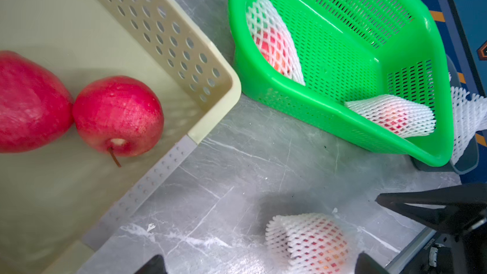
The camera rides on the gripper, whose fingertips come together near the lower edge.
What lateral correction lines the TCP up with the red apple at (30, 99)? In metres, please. left: 0.147
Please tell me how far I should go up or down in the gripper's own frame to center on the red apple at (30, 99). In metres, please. up: 0.061
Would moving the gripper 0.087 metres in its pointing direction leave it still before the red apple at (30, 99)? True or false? False
